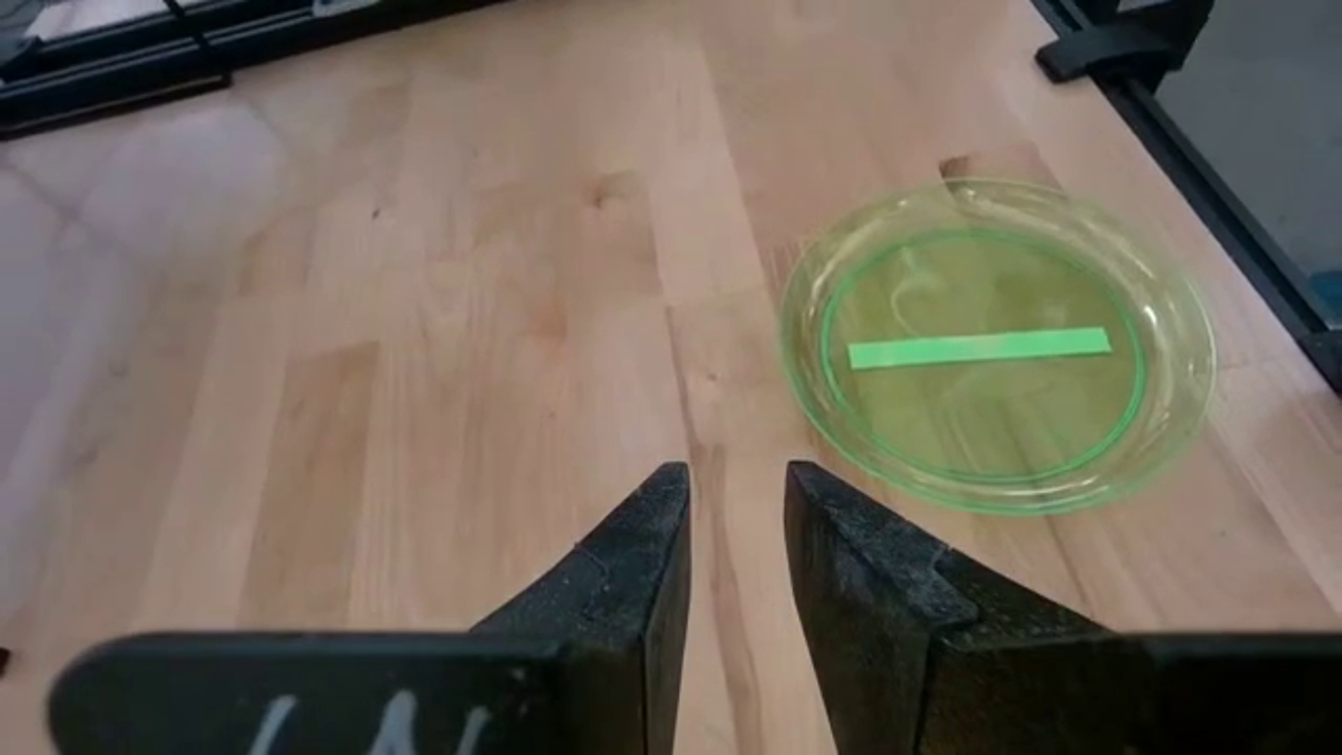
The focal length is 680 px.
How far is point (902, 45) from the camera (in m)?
0.379
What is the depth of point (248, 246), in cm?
38.4
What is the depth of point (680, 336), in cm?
29.8
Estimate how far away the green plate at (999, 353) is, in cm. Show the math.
Physical size ≈ 16.1 cm
Edge pixels: (783, 347), (1213, 347)
Apparent size = 1213 − 783 = 430 px
Distance from the camera = focal length × physical size / apparent size = 680 × 16.1 / 430 = 25.5 cm
